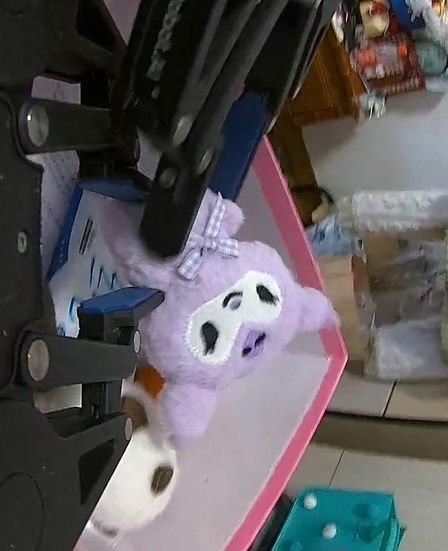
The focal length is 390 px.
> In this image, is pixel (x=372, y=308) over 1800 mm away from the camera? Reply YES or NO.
NO
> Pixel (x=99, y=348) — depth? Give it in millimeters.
about 83 mm
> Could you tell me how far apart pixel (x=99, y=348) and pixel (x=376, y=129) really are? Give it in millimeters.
about 1522 mm
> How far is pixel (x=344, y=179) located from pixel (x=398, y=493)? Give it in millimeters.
about 1208 mm
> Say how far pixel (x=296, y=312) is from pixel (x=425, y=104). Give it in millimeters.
about 1385 mm
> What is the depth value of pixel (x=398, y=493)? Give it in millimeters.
about 742 mm
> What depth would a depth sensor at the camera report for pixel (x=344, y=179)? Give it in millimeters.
about 1552 mm
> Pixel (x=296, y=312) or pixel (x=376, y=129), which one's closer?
pixel (x=296, y=312)
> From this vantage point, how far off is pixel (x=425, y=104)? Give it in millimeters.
about 1203 mm
